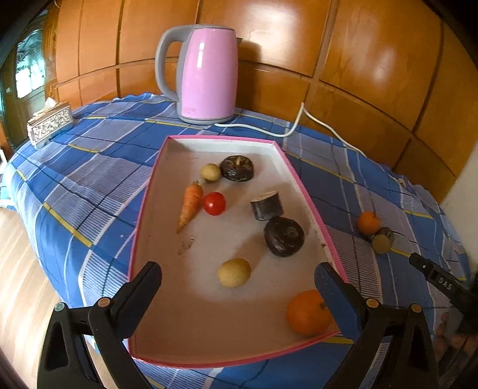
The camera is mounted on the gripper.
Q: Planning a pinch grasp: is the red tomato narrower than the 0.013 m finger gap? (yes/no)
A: No
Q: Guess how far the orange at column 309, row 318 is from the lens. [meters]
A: Approx. 0.115 m
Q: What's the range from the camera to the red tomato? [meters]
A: Approx. 0.196 m
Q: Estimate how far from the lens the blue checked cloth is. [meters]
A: Approx. 0.256 m
